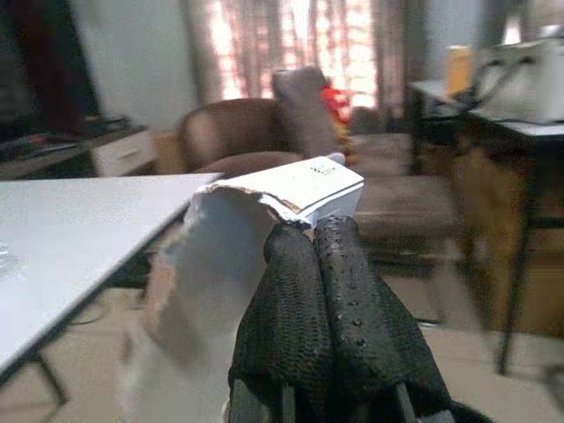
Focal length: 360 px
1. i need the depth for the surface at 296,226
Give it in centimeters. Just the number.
10
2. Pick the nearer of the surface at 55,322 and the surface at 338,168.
surface at 338,168
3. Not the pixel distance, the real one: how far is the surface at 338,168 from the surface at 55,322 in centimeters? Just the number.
37
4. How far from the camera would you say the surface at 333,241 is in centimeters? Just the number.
8
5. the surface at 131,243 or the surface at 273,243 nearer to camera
surface at 273,243
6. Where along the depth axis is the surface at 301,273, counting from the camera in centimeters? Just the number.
7
